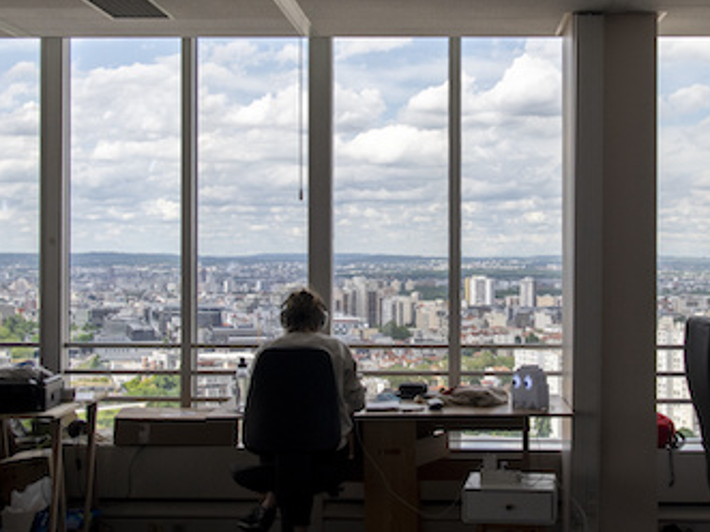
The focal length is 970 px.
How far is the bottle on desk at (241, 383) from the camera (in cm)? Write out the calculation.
Edges: (245, 356), (237, 408)
Physical size ~ 31.3 cm
Apparent size = sqrt((245 - 237)**2 + (408 - 356)**2) = 53 px
Depth = focal length * physical size / apparent size = 970 * 31.3 / 53 = 572.8 cm
